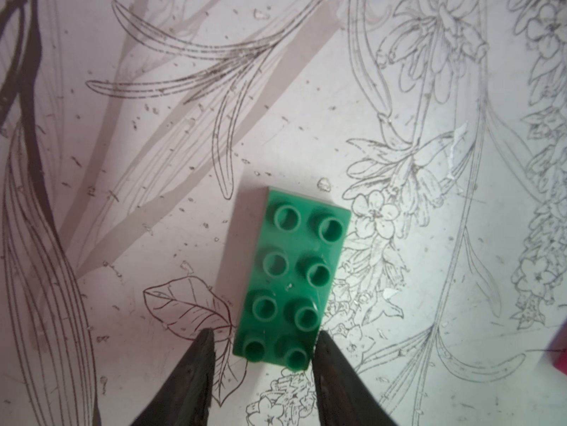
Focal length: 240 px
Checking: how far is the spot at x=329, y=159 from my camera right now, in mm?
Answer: Maybe 106 mm.
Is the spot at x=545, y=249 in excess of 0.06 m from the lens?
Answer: yes
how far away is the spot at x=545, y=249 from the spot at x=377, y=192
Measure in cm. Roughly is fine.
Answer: I get 9 cm.
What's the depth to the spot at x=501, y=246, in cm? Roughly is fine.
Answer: It's 12 cm away.
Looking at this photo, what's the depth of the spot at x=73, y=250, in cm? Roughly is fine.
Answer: It's roughly 10 cm from the lens.
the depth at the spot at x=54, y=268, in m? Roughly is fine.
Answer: Roughly 0.10 m.
